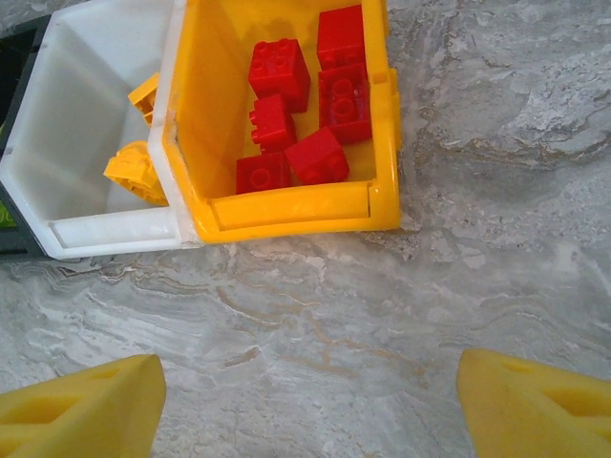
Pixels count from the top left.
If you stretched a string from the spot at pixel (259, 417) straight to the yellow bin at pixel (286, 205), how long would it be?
123 mm

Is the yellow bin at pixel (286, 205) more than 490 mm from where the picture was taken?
no

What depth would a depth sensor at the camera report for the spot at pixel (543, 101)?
230 mm

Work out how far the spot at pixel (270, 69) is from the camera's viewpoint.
246 mm

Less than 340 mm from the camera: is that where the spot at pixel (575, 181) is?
yes

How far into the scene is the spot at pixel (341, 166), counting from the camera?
229 mm

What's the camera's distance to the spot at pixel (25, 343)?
280 mm

